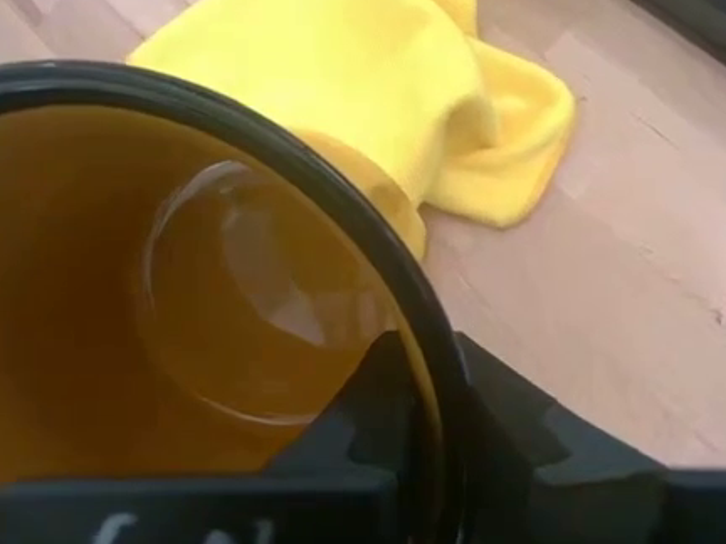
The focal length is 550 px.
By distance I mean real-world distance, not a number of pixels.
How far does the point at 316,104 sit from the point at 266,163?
229 millimetres

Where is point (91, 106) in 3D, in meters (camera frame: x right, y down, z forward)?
(-0.043, -0.026, 0.087)

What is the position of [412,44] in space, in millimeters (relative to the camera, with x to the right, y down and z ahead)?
(24, -111, 267)

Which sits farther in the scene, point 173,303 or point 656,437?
point 656,437

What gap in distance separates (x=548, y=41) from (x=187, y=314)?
0.243 m

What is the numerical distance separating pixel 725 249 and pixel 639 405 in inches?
3.44

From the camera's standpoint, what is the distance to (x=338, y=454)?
0.062 metres

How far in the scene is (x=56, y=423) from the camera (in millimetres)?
136

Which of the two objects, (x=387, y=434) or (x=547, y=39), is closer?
(x=387, y=434)

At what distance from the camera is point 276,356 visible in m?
0.164

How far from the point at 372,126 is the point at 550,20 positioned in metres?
0.119

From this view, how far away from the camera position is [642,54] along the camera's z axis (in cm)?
28.5

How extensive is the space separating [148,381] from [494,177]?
0.622 ft

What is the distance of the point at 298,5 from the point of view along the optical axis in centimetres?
31.9

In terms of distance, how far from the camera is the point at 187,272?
0.164 m

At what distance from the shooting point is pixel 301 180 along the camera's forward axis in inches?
3.19

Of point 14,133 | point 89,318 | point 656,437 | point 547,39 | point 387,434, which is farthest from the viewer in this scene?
point 547,39

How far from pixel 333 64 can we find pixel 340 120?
3.7 cm

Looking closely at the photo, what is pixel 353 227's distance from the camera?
0.081 meters

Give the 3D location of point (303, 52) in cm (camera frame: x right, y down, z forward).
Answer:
(-3.4, -12.5, 31.4)

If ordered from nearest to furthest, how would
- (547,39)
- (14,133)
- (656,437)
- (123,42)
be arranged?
(14,133) < (656,437) < (547,39) < (123,42)

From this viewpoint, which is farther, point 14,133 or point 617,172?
point 617,172

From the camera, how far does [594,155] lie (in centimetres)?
28.2
